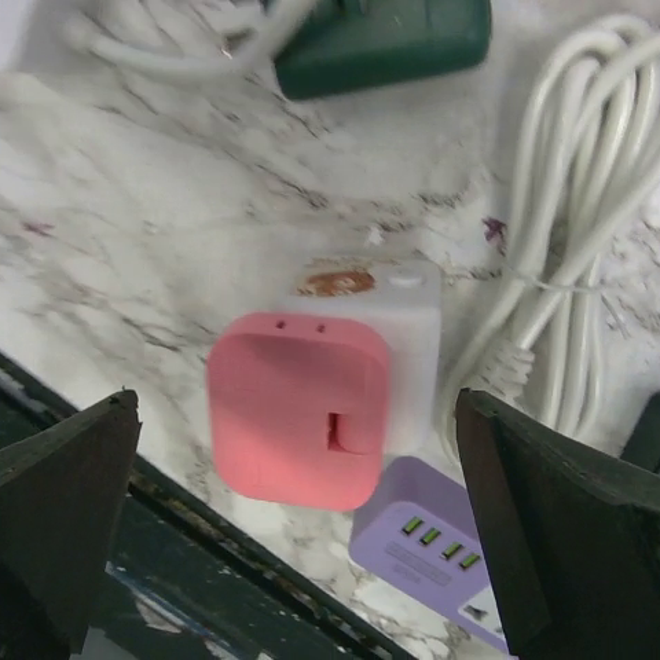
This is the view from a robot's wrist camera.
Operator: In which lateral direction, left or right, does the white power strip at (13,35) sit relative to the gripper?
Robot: left
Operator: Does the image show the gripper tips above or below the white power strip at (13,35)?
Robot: below
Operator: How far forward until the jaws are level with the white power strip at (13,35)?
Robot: approximately 11 cm
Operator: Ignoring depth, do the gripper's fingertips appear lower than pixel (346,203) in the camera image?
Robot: yes
